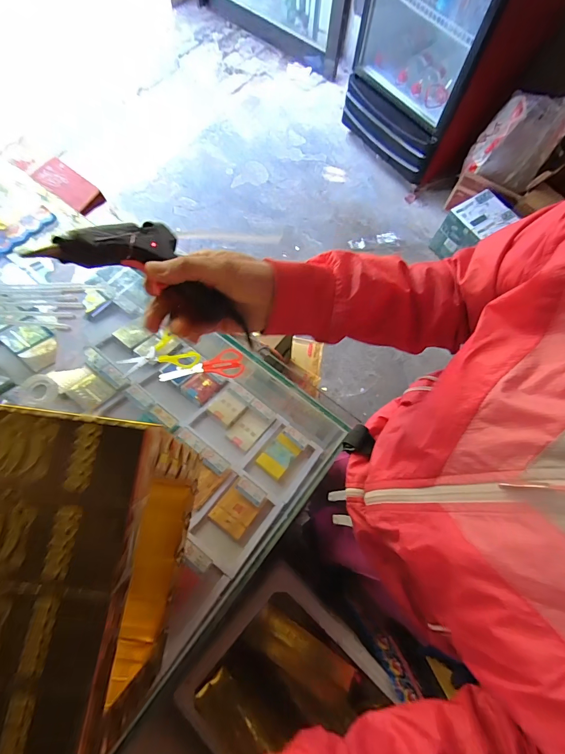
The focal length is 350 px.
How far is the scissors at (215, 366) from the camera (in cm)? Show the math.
Edges: (159, 374), (244, 370)
Physical size parallel to the image plane ≈ 13.2 cm
Size in pixels = √((244 − 159)² + (374 − 370)²) = 85 px
Depth = focal length × physical size / size in pixels = 350 × 13.2 / 85 = 54.4 cm
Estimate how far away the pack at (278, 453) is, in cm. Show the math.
Edges: (292, 437), (265, 472)
Physical size parallel to the image plane ≈ 8.6 cm
Size in pixels = √((292 − 265)² + (472 − 437)²) = 44 px
Depth = focal length × physical size / size in pixels = 350 × 8.6 / 44 = 68.4 cm
